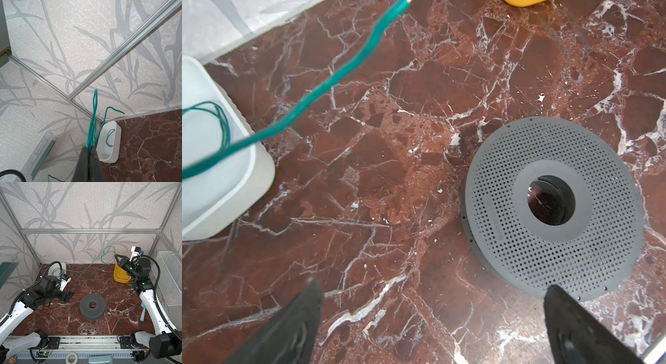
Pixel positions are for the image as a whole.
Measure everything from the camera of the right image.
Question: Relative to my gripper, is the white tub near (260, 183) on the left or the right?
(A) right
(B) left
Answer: (B)

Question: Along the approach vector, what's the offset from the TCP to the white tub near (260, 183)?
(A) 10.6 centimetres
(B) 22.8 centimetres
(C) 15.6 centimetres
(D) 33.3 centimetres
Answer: (B)

